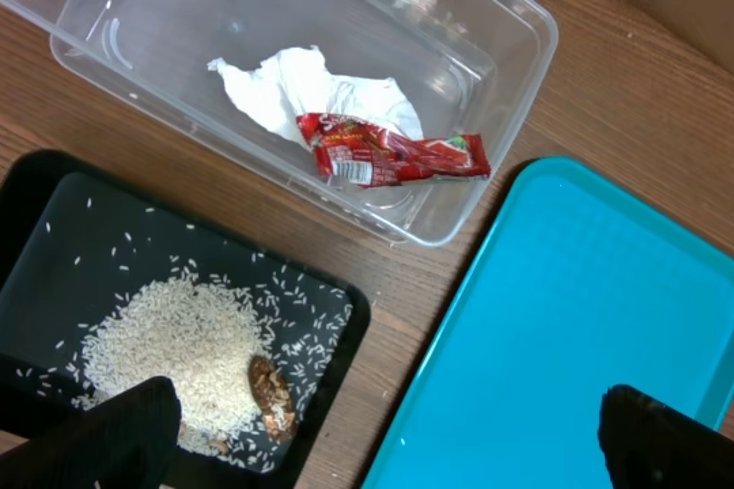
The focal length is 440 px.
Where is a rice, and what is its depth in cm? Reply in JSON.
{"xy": [182, 333], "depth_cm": 34.7}
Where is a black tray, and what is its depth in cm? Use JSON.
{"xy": [56, 294], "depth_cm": 33.1}
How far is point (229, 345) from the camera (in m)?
0.353
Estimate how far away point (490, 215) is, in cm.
40.0
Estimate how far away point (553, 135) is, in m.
0.413
